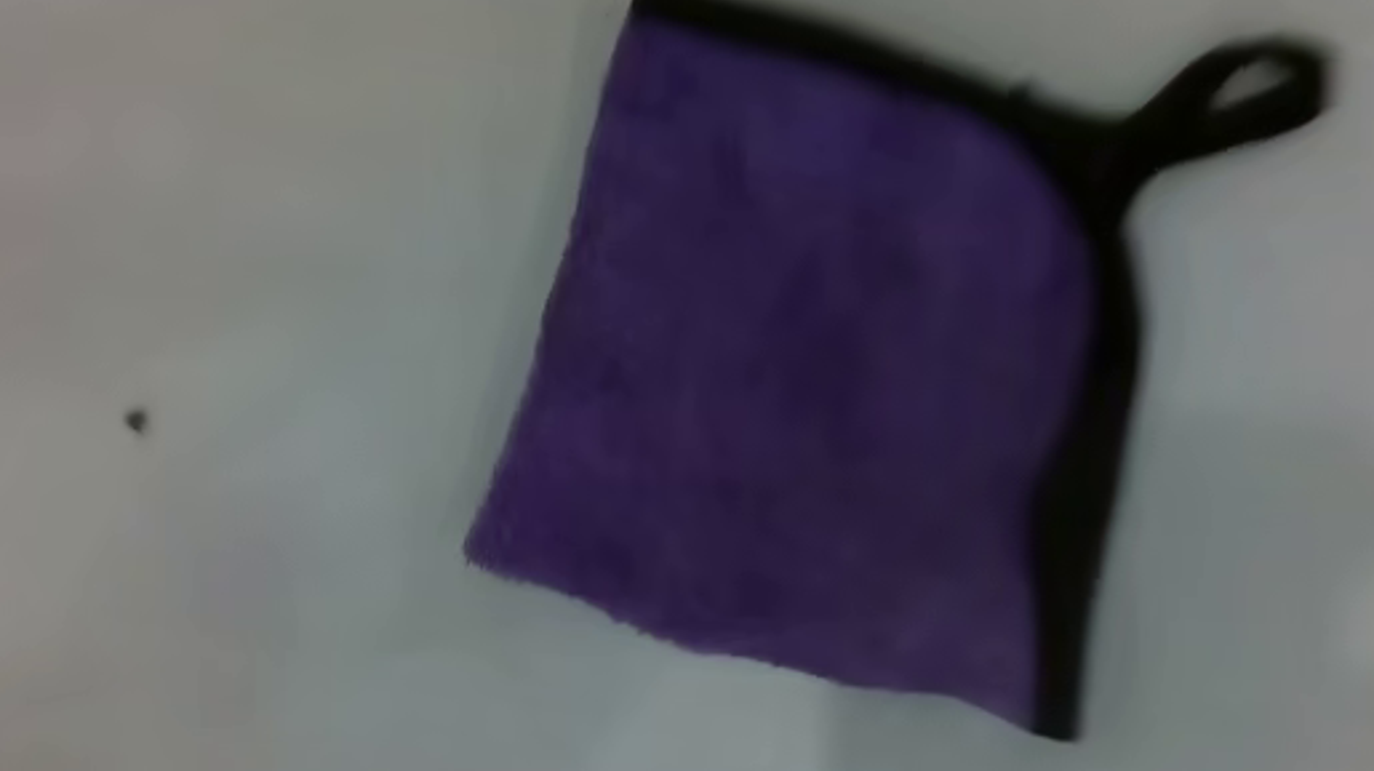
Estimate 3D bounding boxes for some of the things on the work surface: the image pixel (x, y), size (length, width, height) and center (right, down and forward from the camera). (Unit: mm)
- purple cloth: [809, 364]; [105, 104, 19]; [24, -1, 300] mm

